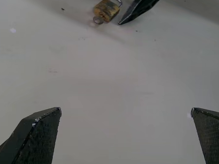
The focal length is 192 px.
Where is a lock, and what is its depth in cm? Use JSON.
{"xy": [106, 10], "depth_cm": 20.9}
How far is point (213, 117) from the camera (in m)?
0.081
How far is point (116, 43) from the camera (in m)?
0.206
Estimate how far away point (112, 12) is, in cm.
21.2
